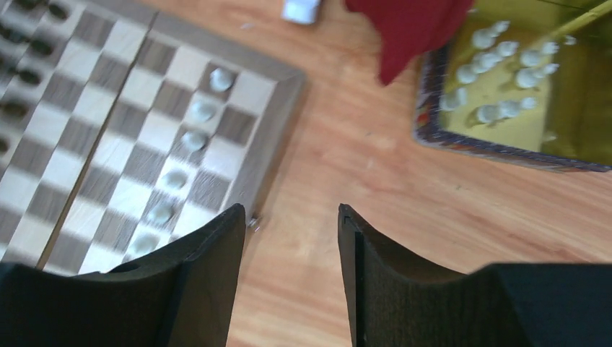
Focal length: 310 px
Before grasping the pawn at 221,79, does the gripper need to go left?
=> yes
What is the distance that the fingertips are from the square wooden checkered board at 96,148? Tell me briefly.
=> The fingertips are 8.3 inches from the square wooden checkered board at 96,148.
